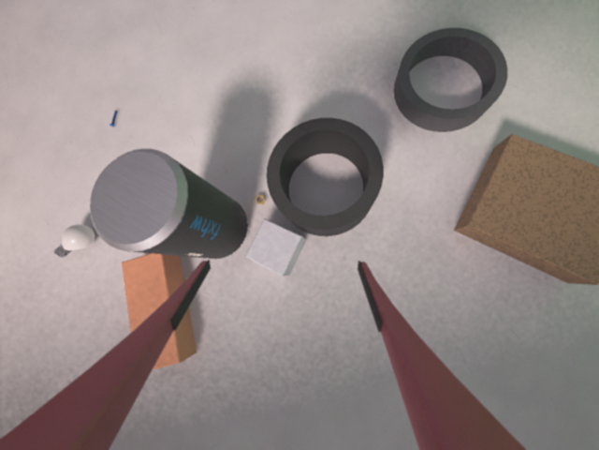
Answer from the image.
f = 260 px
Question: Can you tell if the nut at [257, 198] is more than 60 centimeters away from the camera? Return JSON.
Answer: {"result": false}

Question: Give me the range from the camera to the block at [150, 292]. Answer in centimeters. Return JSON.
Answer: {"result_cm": 24.6}

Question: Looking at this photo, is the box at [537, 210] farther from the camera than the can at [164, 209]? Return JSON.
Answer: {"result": true}

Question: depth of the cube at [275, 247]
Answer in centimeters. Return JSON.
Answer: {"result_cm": 23.0}

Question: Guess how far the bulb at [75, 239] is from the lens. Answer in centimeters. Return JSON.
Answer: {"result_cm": 27.4}

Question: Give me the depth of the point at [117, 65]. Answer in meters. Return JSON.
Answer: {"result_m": 0.334}

